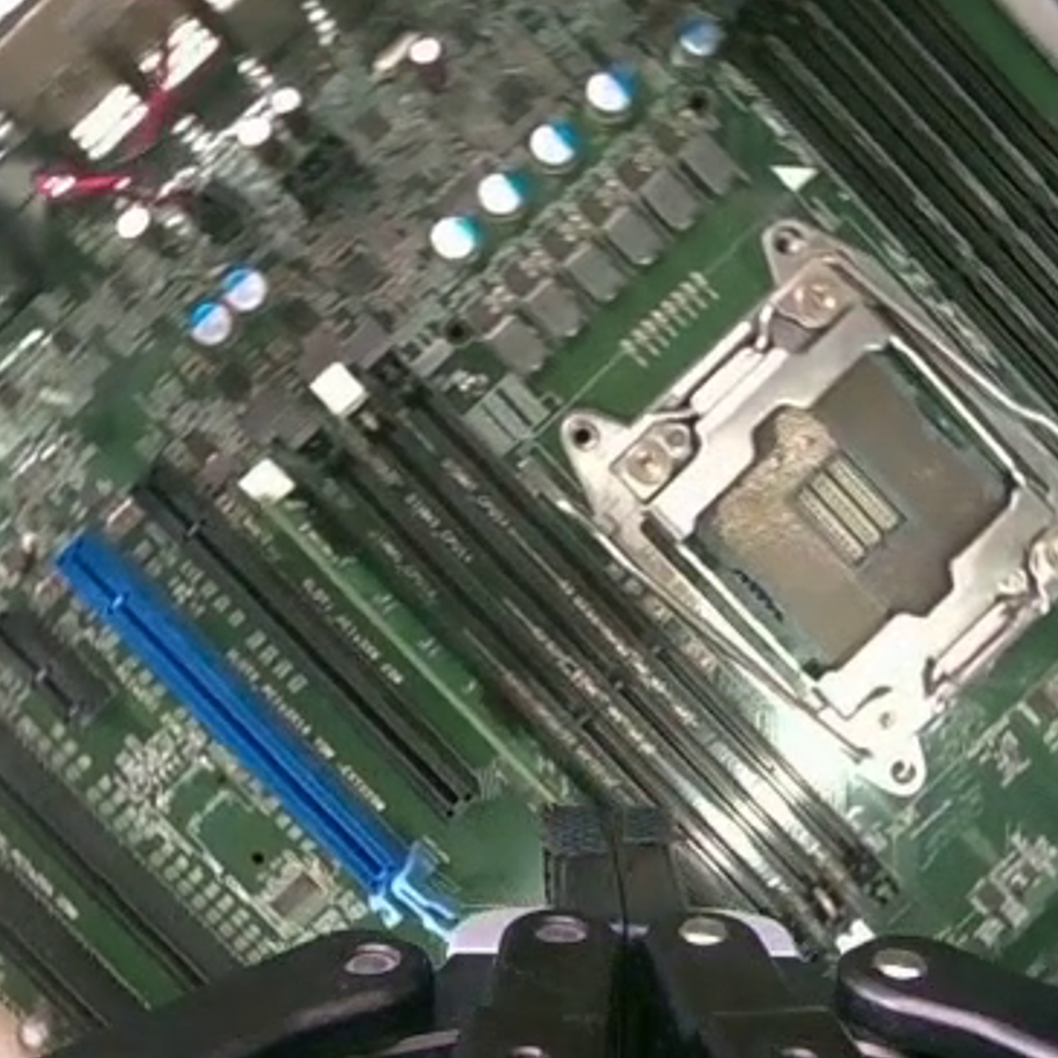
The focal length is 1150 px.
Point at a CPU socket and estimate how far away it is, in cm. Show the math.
Pixel: (836, 494)
Edges: (705, 354), (1002, 652)
Span in the image = √((1002 − 705)² + (652 − 354)²) = 421 px
Real span ≈ 8.3 cm
Distance = focal length × real span ÷ span in the image = 1150 × 8.3 ÷ 421 = 22.7 cm
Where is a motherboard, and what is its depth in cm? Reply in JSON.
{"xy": [642, 369], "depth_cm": 22.7}
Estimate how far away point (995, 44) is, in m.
0.226
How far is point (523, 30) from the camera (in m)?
0.225
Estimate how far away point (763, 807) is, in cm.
22.9
